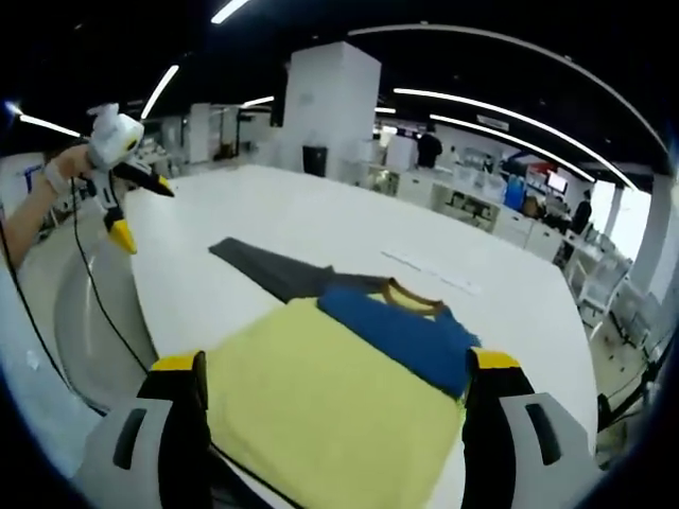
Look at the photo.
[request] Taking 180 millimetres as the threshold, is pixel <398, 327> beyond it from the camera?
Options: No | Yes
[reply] Yes
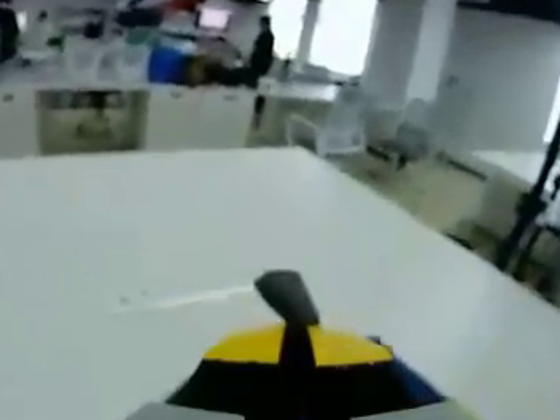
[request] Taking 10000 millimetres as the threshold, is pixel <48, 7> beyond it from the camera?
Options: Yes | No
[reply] No
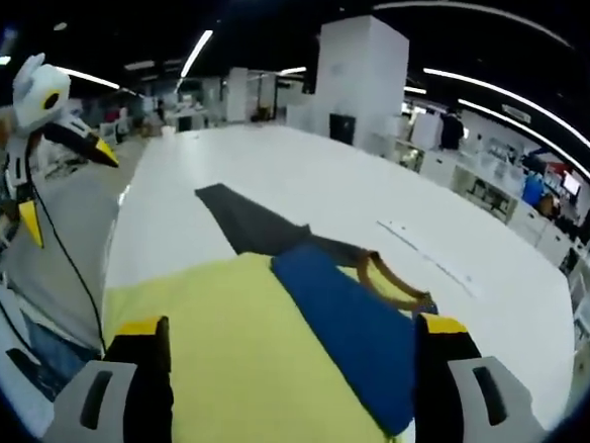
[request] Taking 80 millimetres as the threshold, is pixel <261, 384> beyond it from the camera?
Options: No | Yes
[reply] Yes
